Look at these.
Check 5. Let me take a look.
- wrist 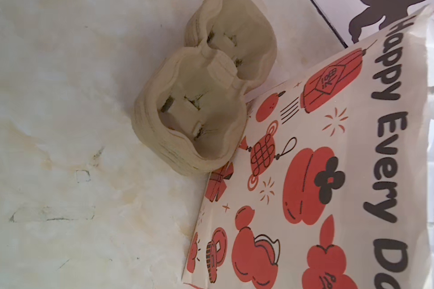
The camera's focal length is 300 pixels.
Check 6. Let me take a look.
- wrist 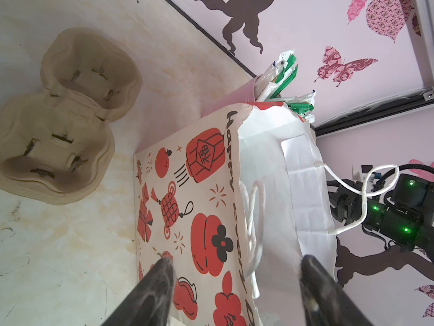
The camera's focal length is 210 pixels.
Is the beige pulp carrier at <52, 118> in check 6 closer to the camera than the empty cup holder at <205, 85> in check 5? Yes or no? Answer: yes
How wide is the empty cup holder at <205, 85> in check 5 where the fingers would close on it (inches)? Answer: about 3.8 inches
